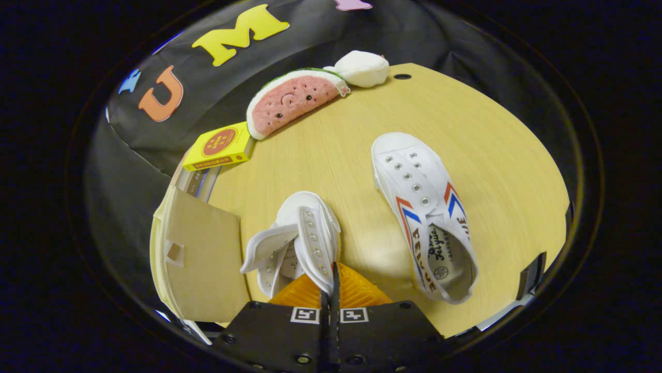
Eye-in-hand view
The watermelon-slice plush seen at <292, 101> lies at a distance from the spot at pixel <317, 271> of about 16.1 in.
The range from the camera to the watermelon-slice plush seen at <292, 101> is 13.8 in.
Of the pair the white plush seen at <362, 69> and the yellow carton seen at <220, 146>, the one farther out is the yellow carton.
